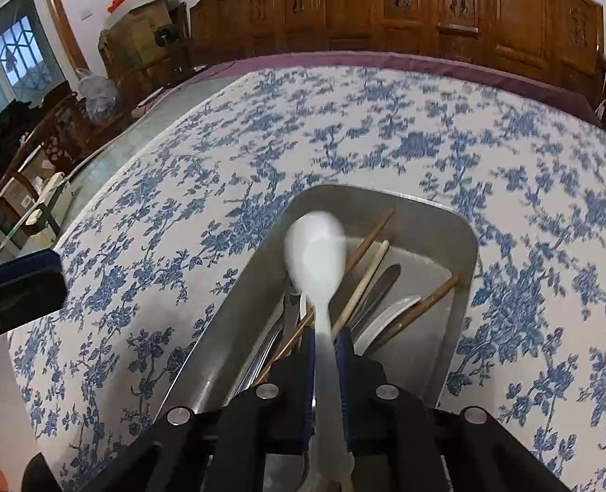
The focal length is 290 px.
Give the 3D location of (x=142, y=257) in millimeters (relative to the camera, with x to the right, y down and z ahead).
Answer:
(-176, 10, 278)

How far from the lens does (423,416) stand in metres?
0.062

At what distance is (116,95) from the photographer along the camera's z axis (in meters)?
1.266

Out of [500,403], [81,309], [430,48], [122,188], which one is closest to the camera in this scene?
[500,403]

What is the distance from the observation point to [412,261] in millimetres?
199

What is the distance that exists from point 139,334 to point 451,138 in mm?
392

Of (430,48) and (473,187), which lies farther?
(430,48)

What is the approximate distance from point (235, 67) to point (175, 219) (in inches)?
49.90

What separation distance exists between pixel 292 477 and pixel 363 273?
149 millimetres

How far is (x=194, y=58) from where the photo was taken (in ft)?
4.800

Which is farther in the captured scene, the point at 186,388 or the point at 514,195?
the point at 514,195

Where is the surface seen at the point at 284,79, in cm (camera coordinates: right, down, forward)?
(-4.5, -34.6, 52.1)

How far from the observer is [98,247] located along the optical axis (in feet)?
1.047

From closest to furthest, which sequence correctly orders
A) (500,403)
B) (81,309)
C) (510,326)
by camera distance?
(500,403) < (510,326) < (81,309)

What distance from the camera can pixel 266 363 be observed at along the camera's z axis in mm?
178

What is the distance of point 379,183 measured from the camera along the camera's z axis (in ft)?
0.865

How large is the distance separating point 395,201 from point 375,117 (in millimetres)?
227

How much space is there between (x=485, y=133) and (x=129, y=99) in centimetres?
178.0

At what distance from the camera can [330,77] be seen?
1.594 feet

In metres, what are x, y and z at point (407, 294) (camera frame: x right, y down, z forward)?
(0.071, 0.033, 0.186)

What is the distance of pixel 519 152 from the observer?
0.257 meters

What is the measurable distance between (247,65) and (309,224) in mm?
1342

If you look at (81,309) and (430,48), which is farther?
(430,48)
